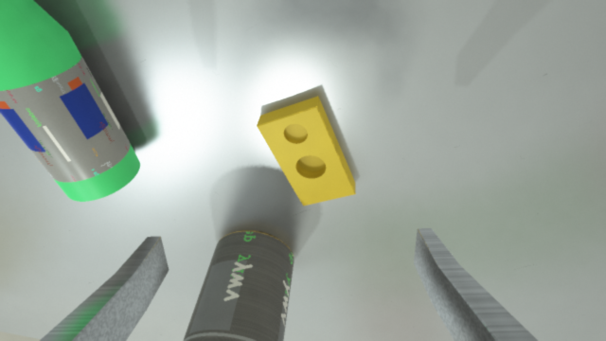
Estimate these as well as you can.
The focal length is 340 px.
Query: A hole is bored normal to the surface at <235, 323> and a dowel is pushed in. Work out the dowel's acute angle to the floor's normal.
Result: about 90 deg
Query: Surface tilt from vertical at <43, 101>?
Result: about 53 deg
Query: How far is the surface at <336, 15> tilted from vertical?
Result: about 90 deg
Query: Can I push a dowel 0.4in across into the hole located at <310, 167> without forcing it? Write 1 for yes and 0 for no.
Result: 1
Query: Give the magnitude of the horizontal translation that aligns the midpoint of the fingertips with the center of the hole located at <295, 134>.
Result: about 0.6in
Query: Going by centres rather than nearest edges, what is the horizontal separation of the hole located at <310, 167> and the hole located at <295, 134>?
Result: about 1.0in
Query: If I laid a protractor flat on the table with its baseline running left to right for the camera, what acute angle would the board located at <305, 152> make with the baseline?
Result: about 67 deg
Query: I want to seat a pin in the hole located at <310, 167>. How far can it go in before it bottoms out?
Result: about 0.3in
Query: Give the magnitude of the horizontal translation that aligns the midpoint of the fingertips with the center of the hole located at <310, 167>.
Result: about 0.4in
